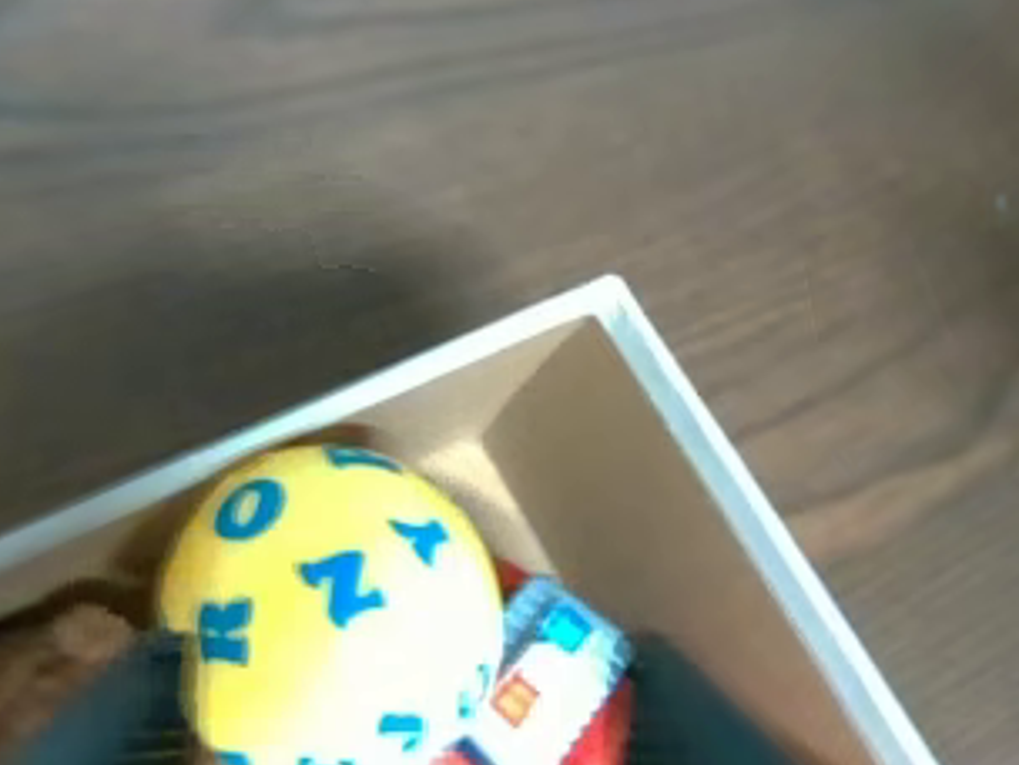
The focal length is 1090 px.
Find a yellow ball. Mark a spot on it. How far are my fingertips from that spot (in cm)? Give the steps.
Where the fingertips would meet: pixel (377, 690), depth ≈ 9.5 cm
Yellow ball: pixel (326, 588), depth ≈ 19.5 cm
Ahead = object depth - fingertip depth = 19.5 - 9.5 = 10.0 cm
Right of the fingertips ≈ -1.0 cm
Down from the fingertips ≈ 1.7 cm
Straight-line distance = √(ahead² + right² + down²) = √(10.0² + (-1.0)² + 1.7²) = 10.2 cm
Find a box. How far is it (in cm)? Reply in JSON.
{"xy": [544, 414], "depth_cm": 27.4}
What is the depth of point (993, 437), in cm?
37.9
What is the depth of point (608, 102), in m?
0.400
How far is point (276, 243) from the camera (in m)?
0.341
